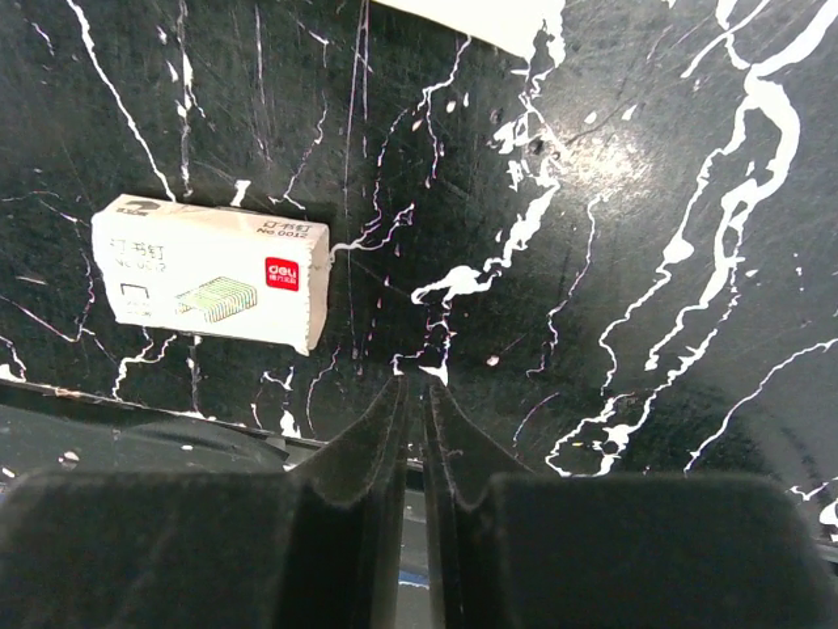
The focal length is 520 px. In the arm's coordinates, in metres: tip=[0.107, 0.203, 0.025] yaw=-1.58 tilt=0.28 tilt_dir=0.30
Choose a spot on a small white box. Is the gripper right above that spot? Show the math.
Small white box: at (223, 271)
Going straight down, the gripper lands at: (418, 358)
Gap right in the picture ≈ -0.046 m
Gap up in the picture ≈ 0.040 m
Picture right, in the arm's axes = (cos(yaw), sin(yaw)) = (cos(-1.58), sin(-1.58)) = (-0.009, -1.000)
Picture up, in the arm's axes = (-sin(yaw), cos(yaw)) = (1.000, -0.009)
Move = gap right * picture right + gap up * picture up = -0.046 * (-0.009, -1.000) + 0.040 * (1.000, -0.009) = (0.040, 0.046) m
Target = tip + move = (0.107, 0.203) + (0.040, 0.046) = (0.147, 0.249) m
Distance to move = sqrt(0.040^2 + 0.046^2) = 0.061 m
Lined up (within 0.02 m)? 0.061 >= 0.02, so no
